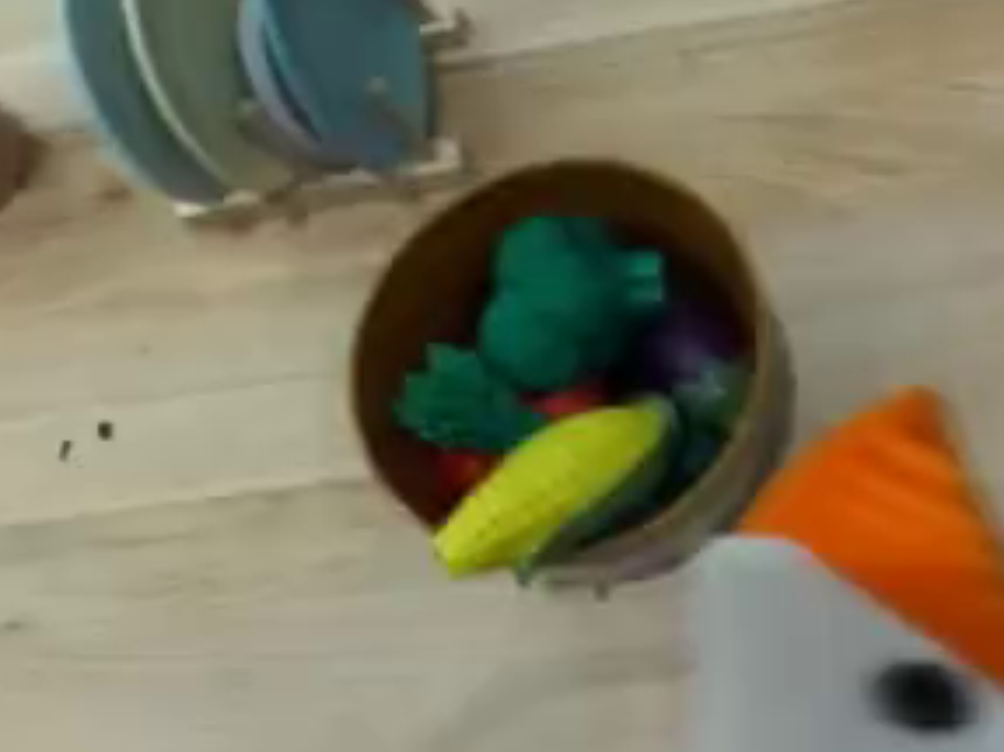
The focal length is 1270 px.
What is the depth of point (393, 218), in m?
0.543
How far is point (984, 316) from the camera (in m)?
0.488
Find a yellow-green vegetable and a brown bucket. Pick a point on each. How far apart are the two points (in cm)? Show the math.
Yellow-green vegetable: at (550, 484), depth ≈ 37.8 cm
Brown bucket: at (578, 396), depth ≈ 43.4 cm
Gap across the image ≈ 2.6 cm
Depth gap = 43.4 − 37.8 = 5.6 cm
Distance = √(gap across the image² + depth gap²) = √(2.6² + 5.6²) = 6.2 cm
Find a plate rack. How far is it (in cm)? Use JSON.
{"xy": [250, 36], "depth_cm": 47.3}
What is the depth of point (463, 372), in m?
0.417
